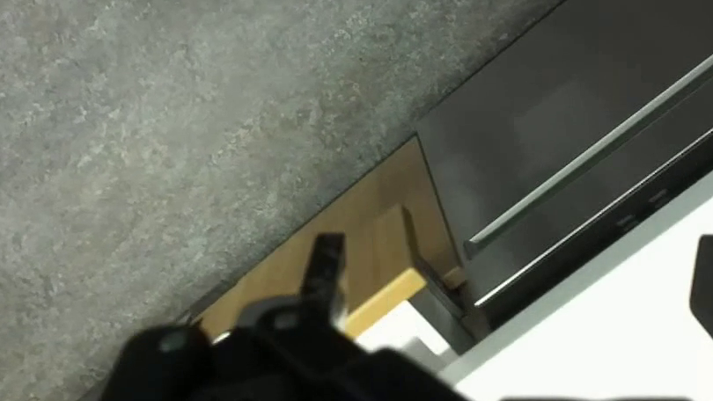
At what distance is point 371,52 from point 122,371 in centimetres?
124.0

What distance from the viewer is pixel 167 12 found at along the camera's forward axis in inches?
50.78

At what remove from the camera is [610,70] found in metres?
0.709

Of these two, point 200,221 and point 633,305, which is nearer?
point 633,305

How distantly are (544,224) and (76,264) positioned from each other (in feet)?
4.071

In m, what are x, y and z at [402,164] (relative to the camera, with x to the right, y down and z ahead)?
(0.082, -0.065, 1.128)

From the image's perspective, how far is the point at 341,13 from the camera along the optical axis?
127.4 cm

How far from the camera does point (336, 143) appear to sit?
1366 millimetres

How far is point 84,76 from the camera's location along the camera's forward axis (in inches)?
52.74

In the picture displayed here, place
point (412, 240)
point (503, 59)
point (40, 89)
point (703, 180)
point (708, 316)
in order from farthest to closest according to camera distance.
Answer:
point (40, 89) → point (503, 59) → point (412, 240) → point (703, 180) → point (708, 316)

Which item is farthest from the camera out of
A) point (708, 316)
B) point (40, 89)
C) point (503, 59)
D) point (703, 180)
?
point (40, 89)

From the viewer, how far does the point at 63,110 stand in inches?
53.82

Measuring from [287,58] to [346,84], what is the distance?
0.130m

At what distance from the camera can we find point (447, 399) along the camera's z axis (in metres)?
0.089

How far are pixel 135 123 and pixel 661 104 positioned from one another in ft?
3.578

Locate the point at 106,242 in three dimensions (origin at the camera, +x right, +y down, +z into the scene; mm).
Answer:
(-556, 92, 1476)

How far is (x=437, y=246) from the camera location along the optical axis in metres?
0.699

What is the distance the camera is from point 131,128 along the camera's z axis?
1379mm

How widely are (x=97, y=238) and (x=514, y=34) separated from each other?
1005mm

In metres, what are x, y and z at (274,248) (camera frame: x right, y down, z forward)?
(-0.183, 0.106, 1.460)

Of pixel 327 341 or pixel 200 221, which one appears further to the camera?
pixel 200 221

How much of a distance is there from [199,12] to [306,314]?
1270 mm

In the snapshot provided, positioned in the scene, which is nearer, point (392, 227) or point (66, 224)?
point (392, 227)
